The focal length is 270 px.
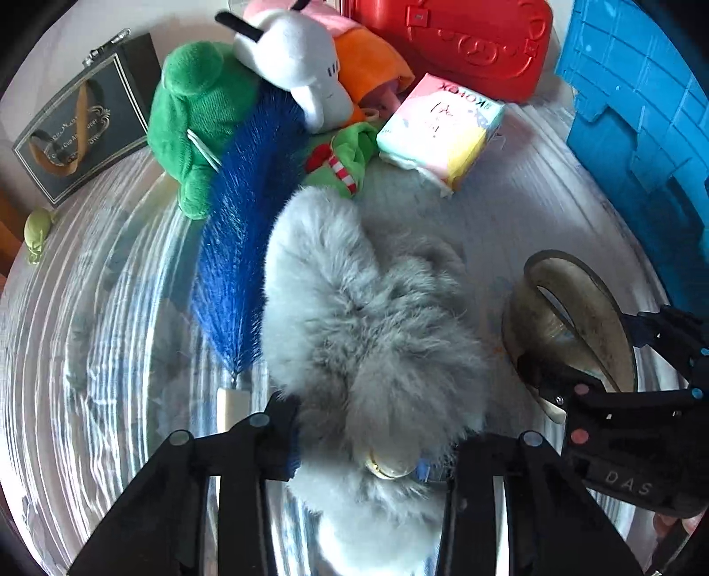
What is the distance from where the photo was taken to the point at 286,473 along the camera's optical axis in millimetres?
66

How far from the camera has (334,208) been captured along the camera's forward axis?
0.095 metres

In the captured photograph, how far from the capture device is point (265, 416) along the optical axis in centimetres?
7.9

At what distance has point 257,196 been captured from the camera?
0.139 m

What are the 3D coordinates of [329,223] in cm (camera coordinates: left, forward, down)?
(0.8, 9.3, -2.7)

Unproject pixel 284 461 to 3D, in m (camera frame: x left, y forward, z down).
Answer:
(0.020, 0.066, 0.046)

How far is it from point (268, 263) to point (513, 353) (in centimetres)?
13.6

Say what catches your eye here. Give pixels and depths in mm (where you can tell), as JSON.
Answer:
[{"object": "small bell", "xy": [390, 465], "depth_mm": 65}, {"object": "green plush", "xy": [194, 110], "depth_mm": 121}, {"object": "grey furry toy", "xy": [354, 319], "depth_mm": 86}, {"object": "small pale green trinket", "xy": [37, 231]}, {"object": "white plush", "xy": [297, 58]}, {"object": "dark framed box", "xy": [84, 129]}]

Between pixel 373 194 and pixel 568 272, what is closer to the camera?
pixel 568 272

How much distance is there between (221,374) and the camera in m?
0.139

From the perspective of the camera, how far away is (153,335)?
0.483 ft

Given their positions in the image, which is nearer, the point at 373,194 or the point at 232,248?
the point at 232,248

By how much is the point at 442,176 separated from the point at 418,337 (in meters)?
0.141

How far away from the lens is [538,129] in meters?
0.261

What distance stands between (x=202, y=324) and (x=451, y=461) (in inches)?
6.03

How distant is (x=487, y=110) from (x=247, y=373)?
239 mm

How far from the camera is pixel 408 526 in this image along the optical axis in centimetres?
6.4

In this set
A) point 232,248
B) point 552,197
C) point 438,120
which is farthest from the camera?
point 552,197
